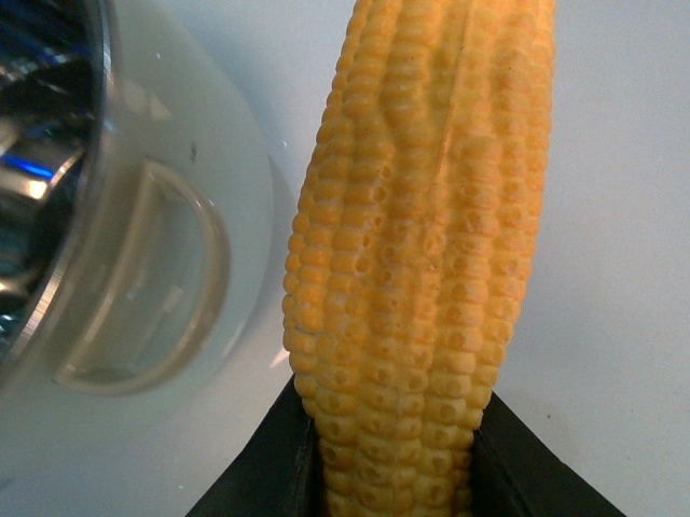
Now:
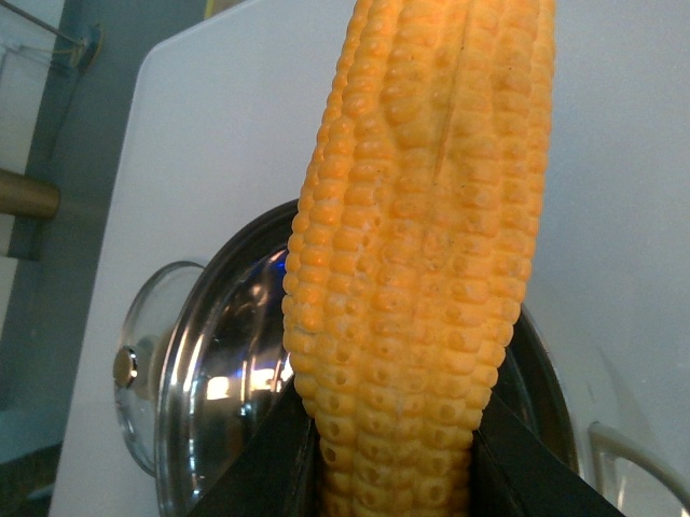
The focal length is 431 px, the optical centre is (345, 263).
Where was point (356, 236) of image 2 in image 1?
moved
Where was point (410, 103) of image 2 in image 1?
moved
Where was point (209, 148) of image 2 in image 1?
out of view
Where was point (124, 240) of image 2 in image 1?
out of view
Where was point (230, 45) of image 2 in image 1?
out of view
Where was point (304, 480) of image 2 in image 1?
on the gripper
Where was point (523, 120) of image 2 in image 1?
moved
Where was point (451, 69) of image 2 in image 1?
moved
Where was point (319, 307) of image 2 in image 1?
moved
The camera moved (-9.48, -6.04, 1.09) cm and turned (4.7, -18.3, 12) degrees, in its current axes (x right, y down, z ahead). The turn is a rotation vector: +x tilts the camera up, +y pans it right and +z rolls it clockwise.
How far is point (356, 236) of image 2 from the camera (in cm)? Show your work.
In image 1: it moved, so can't triangulate
Estimated depth ~ 7.1 cm
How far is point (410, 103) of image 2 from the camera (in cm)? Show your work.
In image 1: it moved, so can't triangulate
Estimated depth ~ 7.1 cm
